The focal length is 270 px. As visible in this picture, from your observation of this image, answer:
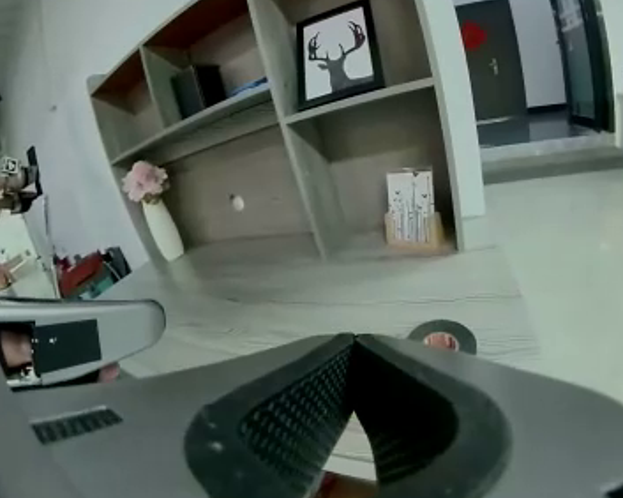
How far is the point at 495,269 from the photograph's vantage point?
334 mm

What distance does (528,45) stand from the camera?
2.035 m

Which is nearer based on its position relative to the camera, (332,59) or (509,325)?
(509,325)

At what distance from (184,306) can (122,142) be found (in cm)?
56.6

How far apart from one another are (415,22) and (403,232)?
1.259 ft

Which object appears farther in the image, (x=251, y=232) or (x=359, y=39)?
(x=251, y=232)

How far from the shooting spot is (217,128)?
0.606m

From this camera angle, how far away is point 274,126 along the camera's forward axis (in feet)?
1.841

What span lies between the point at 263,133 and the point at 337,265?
350 mm

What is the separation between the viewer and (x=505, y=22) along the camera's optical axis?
2002 millimetres

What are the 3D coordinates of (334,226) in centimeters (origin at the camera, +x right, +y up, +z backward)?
(4.7, 4.5, -54.9)

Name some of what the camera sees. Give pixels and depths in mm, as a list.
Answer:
- roll (443, 336): 256 mm

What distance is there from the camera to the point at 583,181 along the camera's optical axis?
154.1cm

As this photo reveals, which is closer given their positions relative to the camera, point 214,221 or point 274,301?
point 274,301

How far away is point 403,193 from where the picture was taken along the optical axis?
44.9 centimetres

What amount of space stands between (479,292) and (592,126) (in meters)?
3.553

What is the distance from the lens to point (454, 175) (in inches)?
13.57

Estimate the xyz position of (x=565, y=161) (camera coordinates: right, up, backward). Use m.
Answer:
(2.630, 0.829, -1.928)
